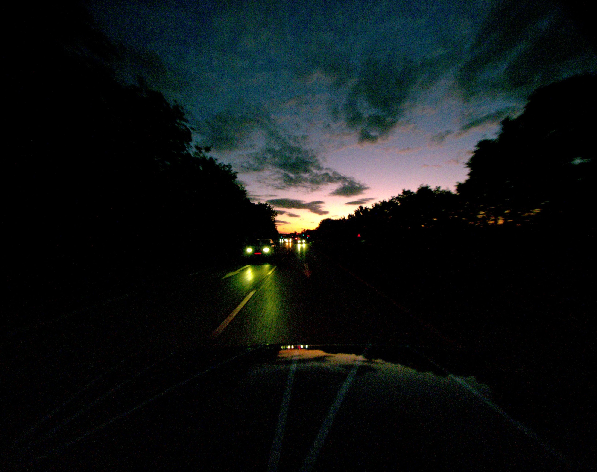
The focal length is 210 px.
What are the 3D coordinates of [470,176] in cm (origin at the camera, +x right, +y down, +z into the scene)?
(1694, -606, 2075)

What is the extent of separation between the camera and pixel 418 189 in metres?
31.9

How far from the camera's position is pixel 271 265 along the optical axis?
43.7ft

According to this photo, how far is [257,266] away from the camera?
12.8 m

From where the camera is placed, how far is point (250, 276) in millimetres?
9561

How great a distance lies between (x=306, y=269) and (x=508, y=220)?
20097mm

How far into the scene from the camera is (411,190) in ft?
112

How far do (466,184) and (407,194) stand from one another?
47.2 ft

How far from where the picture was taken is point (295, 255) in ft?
68.6

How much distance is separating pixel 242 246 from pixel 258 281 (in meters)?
32.7

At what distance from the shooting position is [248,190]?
3780 cm

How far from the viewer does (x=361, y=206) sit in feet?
196

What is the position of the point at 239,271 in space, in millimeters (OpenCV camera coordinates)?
(-3168, 1762, 11122)

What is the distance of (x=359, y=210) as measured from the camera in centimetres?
5969

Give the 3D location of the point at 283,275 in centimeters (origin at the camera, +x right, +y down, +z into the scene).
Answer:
(-77, 171, 977)

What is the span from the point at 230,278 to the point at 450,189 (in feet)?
86.0
